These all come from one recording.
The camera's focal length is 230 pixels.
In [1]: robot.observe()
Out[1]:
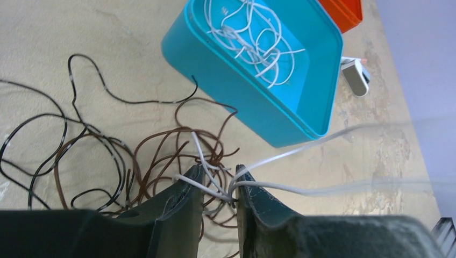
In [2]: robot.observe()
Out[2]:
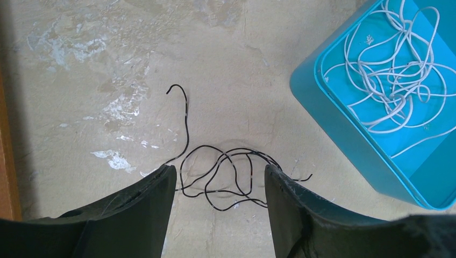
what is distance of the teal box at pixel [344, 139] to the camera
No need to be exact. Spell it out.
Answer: twenty-three centimetres
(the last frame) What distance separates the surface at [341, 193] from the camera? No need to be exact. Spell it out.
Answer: twenty-six centimetres
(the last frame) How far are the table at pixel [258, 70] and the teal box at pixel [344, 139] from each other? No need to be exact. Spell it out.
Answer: eleven centimetres
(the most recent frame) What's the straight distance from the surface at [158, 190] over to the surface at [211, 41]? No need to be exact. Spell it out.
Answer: seventeen centimetres
